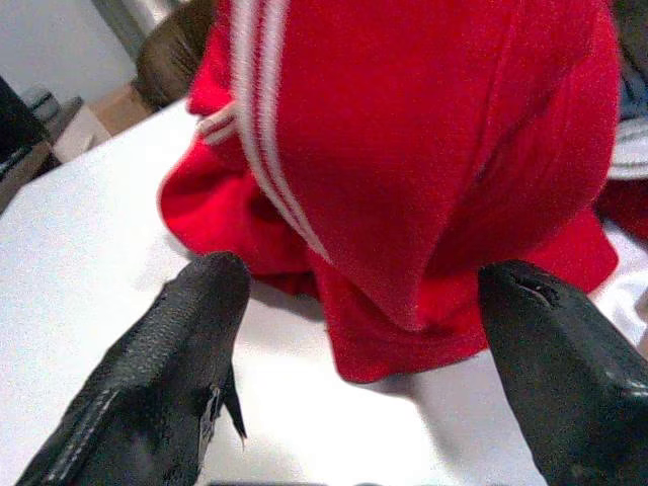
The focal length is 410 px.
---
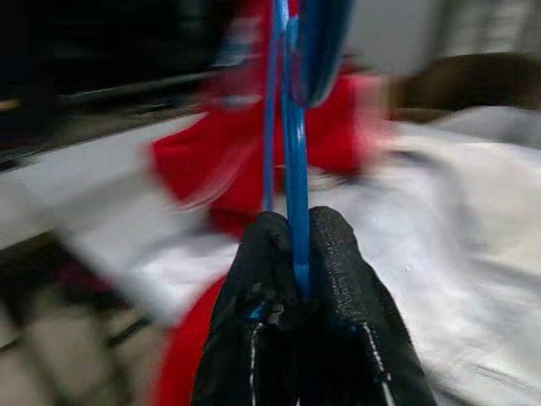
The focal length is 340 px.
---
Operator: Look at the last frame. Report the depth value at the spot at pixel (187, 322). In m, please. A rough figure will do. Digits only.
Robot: 0.26
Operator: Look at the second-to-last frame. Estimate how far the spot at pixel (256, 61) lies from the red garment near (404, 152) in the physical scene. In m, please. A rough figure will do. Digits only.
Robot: 0.03
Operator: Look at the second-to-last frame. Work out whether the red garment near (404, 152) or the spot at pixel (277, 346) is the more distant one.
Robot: spot at pixel (277, 346)
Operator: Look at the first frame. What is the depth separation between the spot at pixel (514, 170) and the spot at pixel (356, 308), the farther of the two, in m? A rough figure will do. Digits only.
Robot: 0.06
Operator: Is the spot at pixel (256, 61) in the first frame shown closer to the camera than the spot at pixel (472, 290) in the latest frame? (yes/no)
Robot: yes
